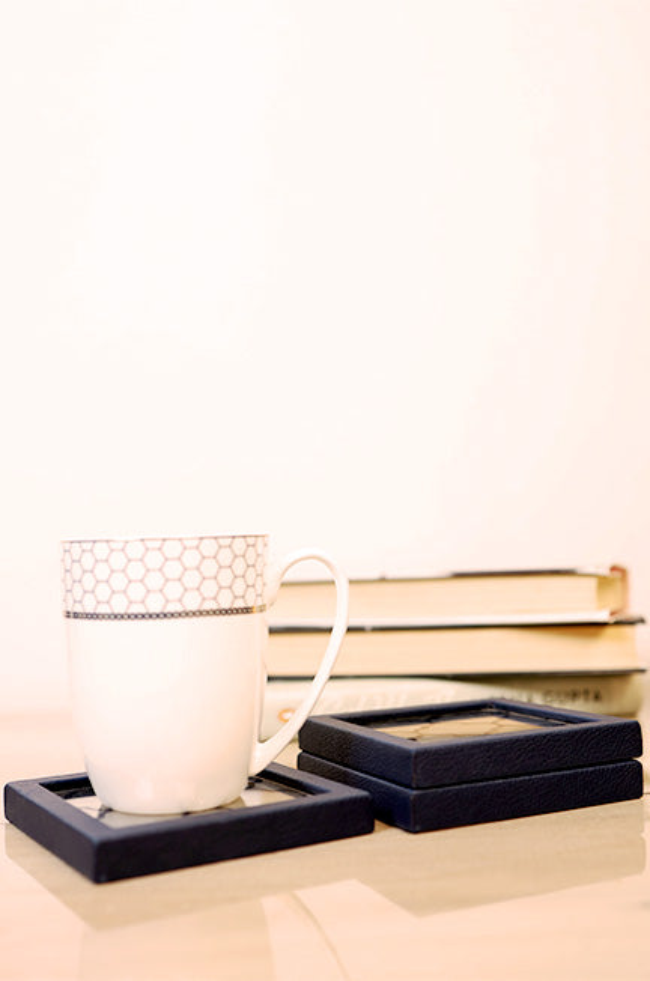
What's the mug handle at x=327, y=661's width?
Answer: 0.036 meters
Measure longest side of the mug rim at x=163, y=537.
Answer: 0.080 meters
How wide do my fingers need to spread to hold the white ceramic mug at x=178, y=664?
Answer: 0.099 meters
Check the length of the mug handle at x=327, y=661.
Answer: 0.091 meters
